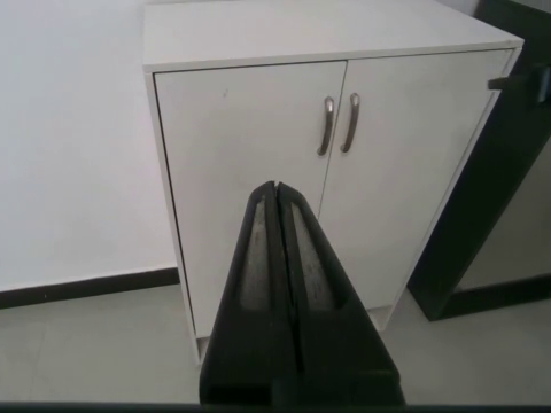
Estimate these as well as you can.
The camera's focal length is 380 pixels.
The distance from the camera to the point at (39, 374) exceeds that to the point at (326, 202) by 275 mm.
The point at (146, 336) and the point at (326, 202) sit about 742 mm from each other.
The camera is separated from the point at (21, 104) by 756 mm.
